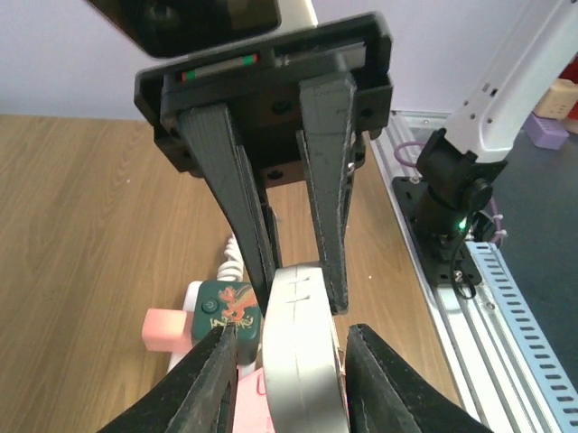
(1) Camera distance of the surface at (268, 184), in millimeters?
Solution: 178 millimeters
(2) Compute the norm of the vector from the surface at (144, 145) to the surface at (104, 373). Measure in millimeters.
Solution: 364 millimeters
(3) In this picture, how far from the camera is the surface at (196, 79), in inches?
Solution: 5.1 inches
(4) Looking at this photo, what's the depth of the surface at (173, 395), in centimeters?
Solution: 6.1 centimeters
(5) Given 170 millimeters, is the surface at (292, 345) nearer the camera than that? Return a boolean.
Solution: true
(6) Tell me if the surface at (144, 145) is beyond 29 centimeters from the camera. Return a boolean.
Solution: true
